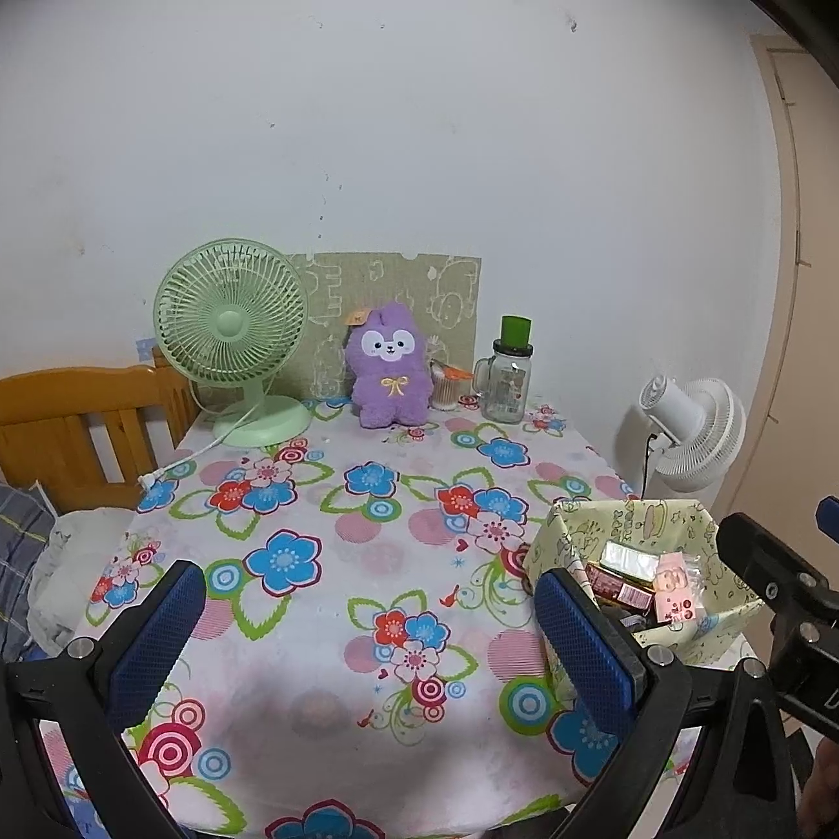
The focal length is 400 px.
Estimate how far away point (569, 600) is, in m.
0.088
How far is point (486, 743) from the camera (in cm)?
22.9
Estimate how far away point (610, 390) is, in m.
0.823
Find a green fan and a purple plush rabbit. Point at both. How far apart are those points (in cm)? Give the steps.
Green fan: at (235, 336), depth ≈ 48.3 cm
Purple plush rabbit: at (390, 368), depth ≈ 64.2 cm
Gap across the image ≈ 21.0 cm
Depth gap = 64.2 - 48.3 = 15.9 cm
Distance = sqrt(gap across the image^2 + depth gap^2) = sqrt(21.0^2 + 15.9^2) = 26.3 cm
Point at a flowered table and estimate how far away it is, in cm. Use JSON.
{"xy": [299, 504], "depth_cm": 49.1}
